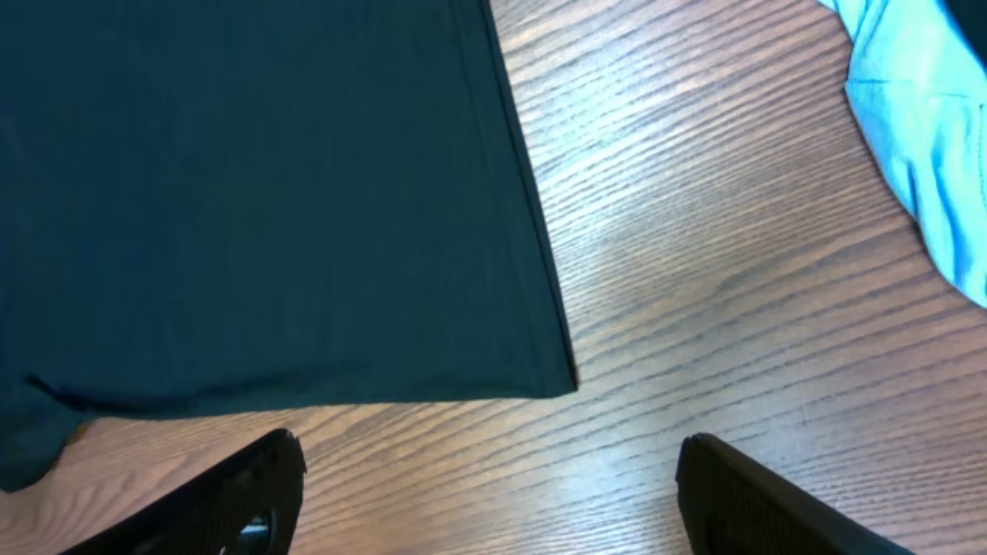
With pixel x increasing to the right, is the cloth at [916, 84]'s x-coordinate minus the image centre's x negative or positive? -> Positive.
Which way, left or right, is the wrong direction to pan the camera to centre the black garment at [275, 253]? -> Right.
